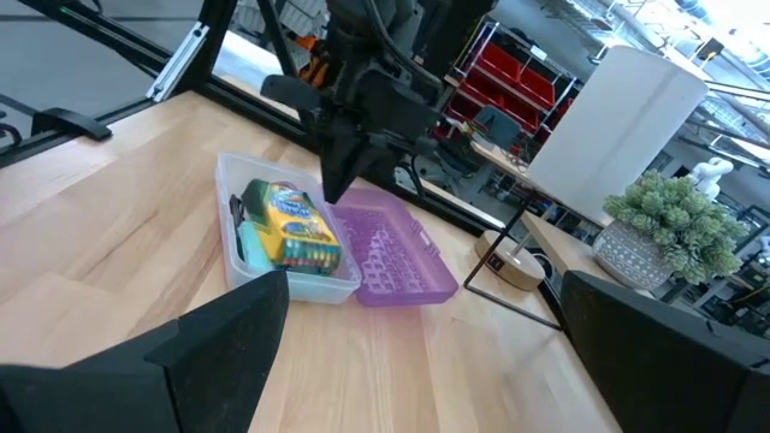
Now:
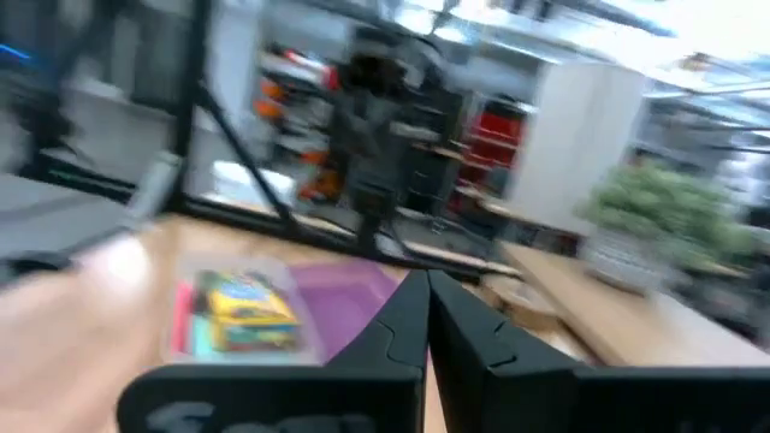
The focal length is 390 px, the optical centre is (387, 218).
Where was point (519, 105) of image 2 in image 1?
[532, 47]
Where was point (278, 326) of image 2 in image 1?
[325, 246]
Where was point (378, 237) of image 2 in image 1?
[397, 169]
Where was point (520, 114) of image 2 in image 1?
[529, 58]
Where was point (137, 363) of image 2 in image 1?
[194, 261]
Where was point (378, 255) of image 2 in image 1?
[392, 186]
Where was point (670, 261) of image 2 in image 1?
[672, 272]
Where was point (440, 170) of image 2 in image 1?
[435, 94]
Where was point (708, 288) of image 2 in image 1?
hidden
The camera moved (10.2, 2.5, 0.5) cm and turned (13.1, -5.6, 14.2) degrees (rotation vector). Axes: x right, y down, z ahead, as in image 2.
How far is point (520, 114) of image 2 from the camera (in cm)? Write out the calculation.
Same point in image 1: (529, 58)
Lens distortion: small
Corrected for the turn = (529, 58) rotated by (-13.1, 5.6, -14.2) degrees = (529, 118)
Disparity in x = 529 - 520 = 9 px, too small to triangulate
Depth by eye ≈ 403.8 cm
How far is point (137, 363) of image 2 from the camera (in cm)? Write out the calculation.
Same point in image 1: (194, 261)
Lens distortion: small
Corrected for the turn = (194, 261) rotated by (-13.1, 5.6, -14.2) degrees = (256, 394)
Disparity in x = 256 - 137 = 119 px
Pixels from centre = 256 - 387 = -131 px
Depth = (focal length × move right - pixels from centre × move ahead) / disparity = (390 × 10.2 - (-131) × 0.5) / 119 = (3978 - (-65.5)) / 119 = 4043.5 / 119 = 34.0 cm
